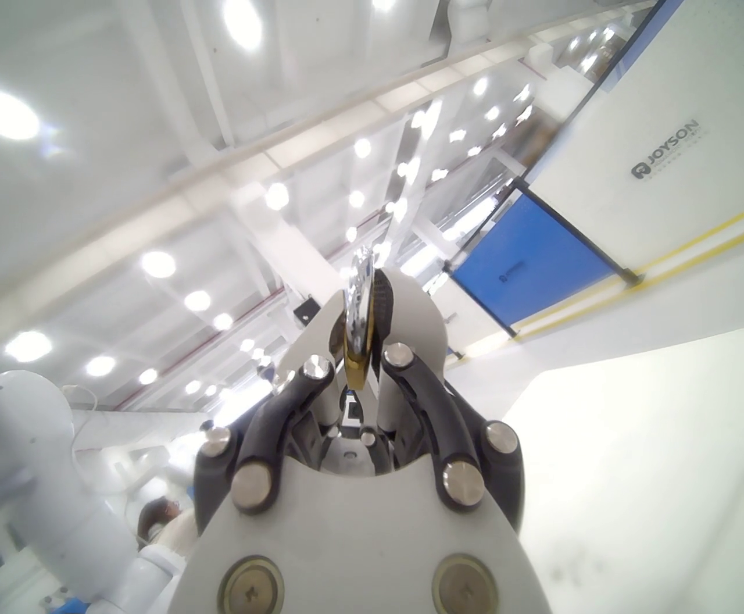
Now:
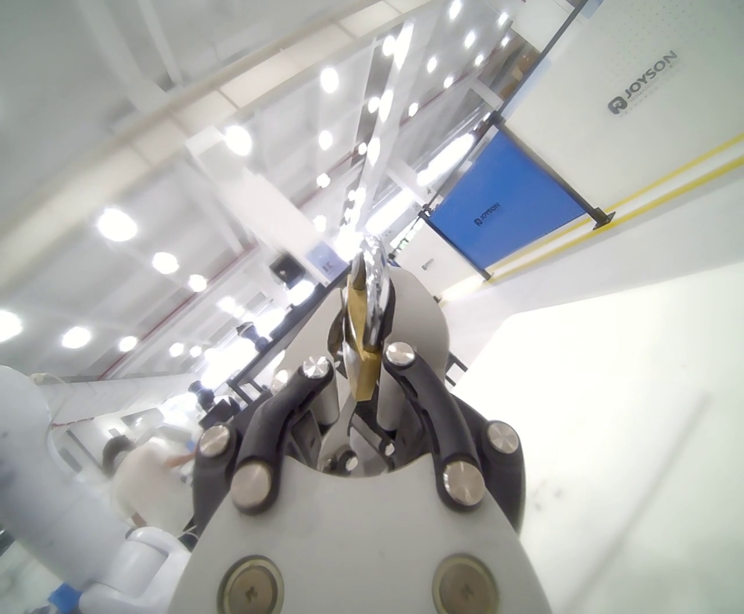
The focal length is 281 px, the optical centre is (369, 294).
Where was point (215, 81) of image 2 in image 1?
[263, 144]
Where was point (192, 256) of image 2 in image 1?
[222, 296]
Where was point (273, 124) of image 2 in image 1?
[310, 182]
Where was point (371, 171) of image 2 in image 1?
[397, 227]
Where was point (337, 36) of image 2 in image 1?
[373, 111]
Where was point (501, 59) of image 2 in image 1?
[522, 131]
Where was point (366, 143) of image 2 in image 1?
[394, 202]
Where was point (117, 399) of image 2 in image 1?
[127, 432]
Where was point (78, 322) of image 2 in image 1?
[105, 351]
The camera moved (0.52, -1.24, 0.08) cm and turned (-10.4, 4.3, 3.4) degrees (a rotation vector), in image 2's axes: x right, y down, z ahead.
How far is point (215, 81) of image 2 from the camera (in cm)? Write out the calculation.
In image 1: (263, 144)
Lens distortion: too large to triangulate
Depth by eye ~ 200.4 cm
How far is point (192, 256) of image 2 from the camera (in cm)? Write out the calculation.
In image 1: (222, 296)
Lens distortion: small
With the camera's turn undone = (222, 296) rotated by (10.4, -4.3, -3.4) degrees = (191, 253)
Shift in y = 253 - 256 = -3 px, too small to triangulate
Depth by eye ~ 353.6 cm
